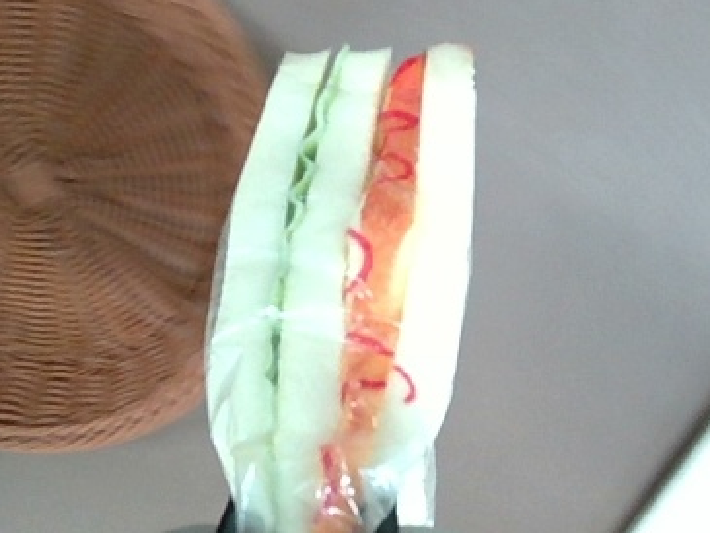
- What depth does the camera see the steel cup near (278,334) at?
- Not found.
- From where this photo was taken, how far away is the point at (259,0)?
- 41.2 centimetres.
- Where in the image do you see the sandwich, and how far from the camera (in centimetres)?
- (345,296), 13.7 centimetres
